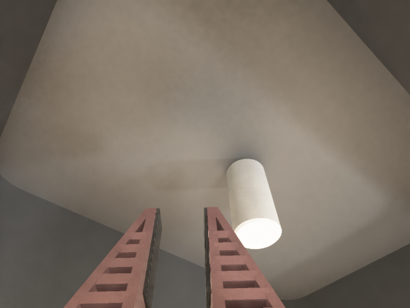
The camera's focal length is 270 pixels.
Estimate how far the cylinder at pixel x=251, y=204 lies from the spot at pixel x=169, y=185 in the physical scene. I need it in cm. Tell me briefly. -> Roughly 5.6 cm.
What's the z-distance of the bin at pixel x=179, y=128 from the camera (cm)? Answer in a sentence. -> I'd say 13.3 cm.
What depth does the camera see the cylinder at pixel x=251, y=204 at (cm)? Tell me briefly. -> 11.8 cm, roughly.
Estimate the distance from the camera to the spot at pixel x=369, y=200. I need it in cm. Tell me briefly. -> Looks like 16.6 cm.
I wonder if the spot at pixel x=137, y=67 is further away from the camera than the spot at pixel x=306, y=217. -> No
